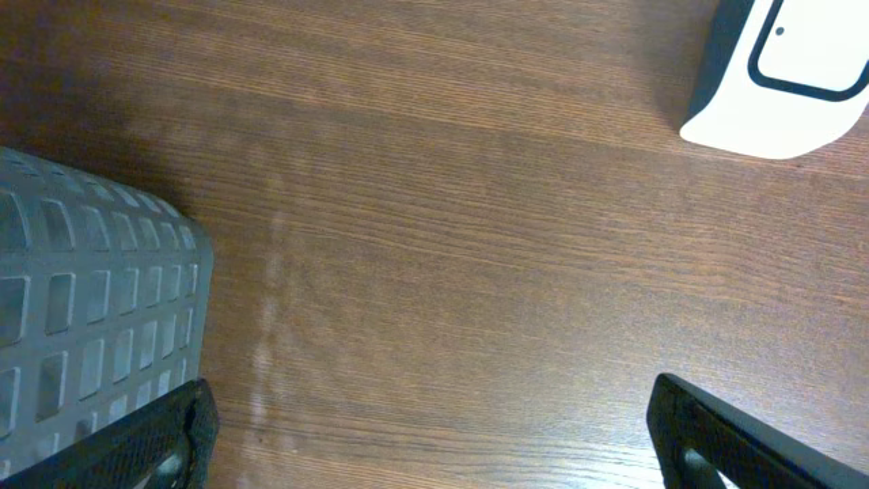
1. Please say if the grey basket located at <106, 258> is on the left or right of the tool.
left
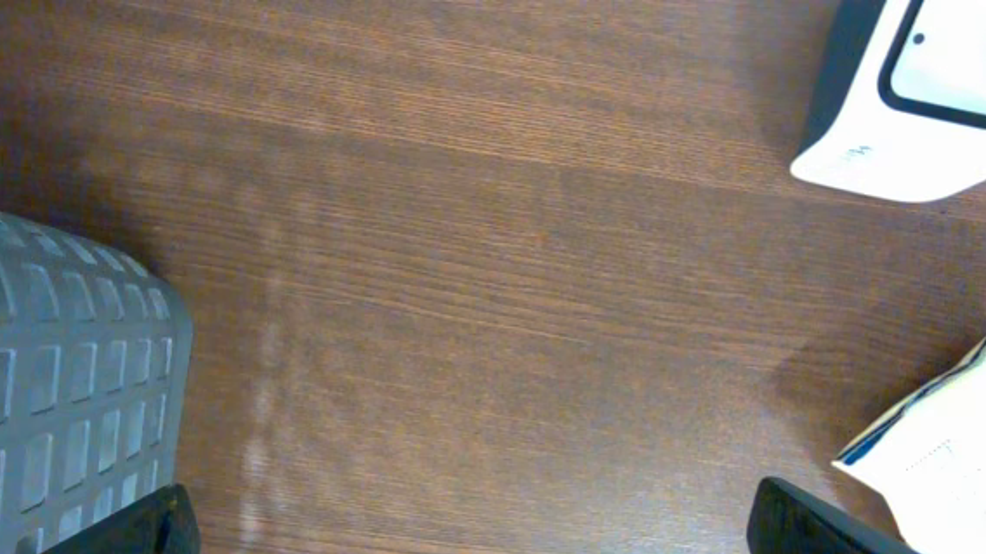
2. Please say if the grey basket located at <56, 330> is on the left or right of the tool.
left
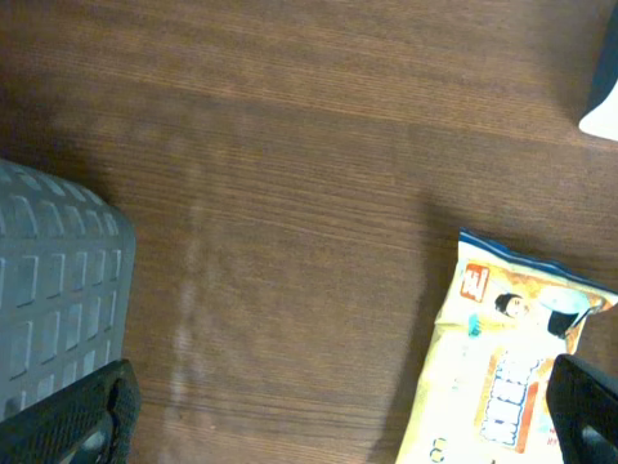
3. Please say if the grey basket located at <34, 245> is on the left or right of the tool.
left
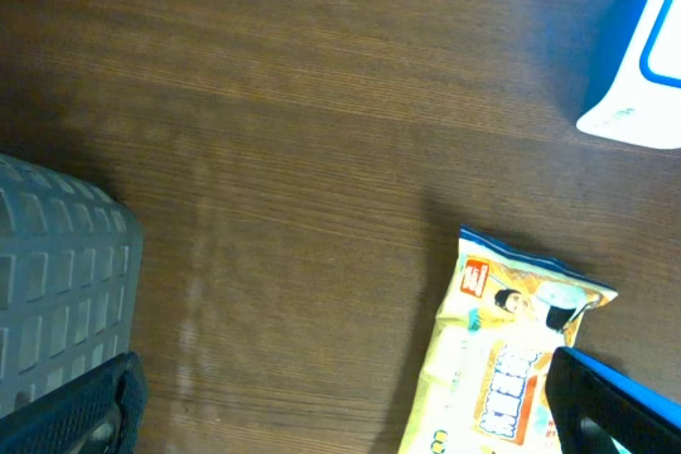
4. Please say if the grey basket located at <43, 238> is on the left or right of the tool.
left
